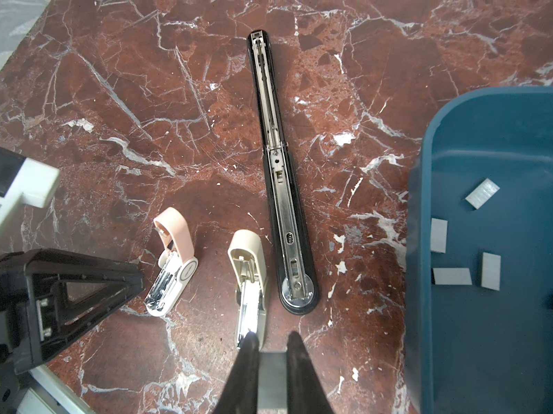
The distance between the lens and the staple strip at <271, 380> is 8 cm.
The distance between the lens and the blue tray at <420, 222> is 16 cm.
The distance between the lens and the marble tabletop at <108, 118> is 31 cm.
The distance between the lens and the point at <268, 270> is 23 cm.
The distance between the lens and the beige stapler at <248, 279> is 20 cm.
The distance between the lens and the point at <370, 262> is 22 cm.
